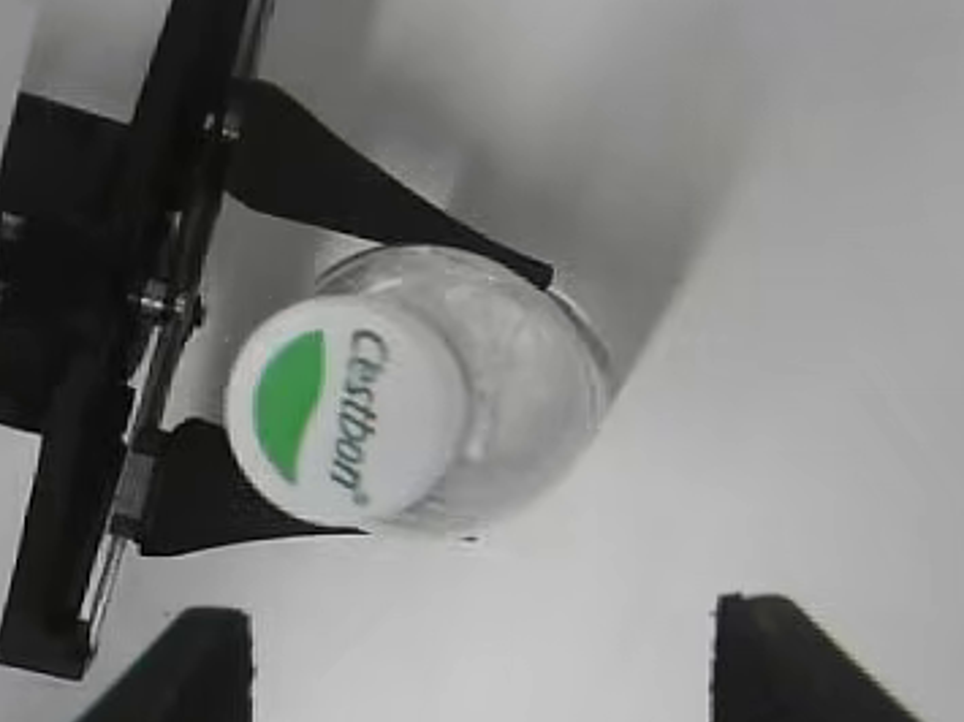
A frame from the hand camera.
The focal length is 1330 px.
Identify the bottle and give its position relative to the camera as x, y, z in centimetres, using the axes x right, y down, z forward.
[-1.0, -0.3, 18.3]
